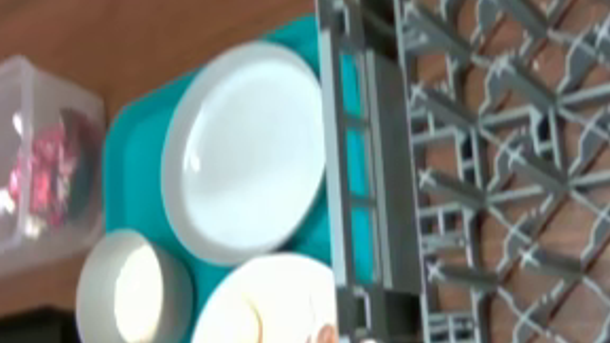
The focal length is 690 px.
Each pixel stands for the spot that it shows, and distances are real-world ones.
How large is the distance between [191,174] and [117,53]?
202 millimetres

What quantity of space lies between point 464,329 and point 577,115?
150 millimetres

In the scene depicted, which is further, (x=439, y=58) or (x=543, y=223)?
(x=439, y=58)

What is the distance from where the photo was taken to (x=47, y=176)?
0.694 m

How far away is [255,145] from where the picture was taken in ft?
1.939

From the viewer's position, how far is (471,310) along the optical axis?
432 millimetres

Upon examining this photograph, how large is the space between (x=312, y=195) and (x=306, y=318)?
9.5 centimetres

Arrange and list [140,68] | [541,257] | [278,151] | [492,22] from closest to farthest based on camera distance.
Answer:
1. [541,257]
2. [492,22]
3. [278,151]
4. [140,68]

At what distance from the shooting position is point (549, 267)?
394mm

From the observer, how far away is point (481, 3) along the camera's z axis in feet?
1.533

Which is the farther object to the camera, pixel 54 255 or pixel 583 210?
pixel 54 255

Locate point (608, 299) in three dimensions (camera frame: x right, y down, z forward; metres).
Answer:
(0.175, 0.073, 0.382)

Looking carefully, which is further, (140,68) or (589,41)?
(140,68)

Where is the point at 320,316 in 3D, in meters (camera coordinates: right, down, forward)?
(0.012, 0.108, 0.506)

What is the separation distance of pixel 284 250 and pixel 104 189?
233 millimetres

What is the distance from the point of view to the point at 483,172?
1.464ft

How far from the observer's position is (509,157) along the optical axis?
16.91 inches

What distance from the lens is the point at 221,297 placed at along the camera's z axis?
0.554m

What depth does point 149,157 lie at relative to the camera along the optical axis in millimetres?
679

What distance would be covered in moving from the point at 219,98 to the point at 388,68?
0.651 ft

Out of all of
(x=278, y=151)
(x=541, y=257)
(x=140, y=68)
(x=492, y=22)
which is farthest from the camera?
(x=140, y=68)

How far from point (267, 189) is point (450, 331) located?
0.204 m

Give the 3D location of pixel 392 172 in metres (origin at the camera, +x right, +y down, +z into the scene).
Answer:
(0.058, 0.001, 0.452)
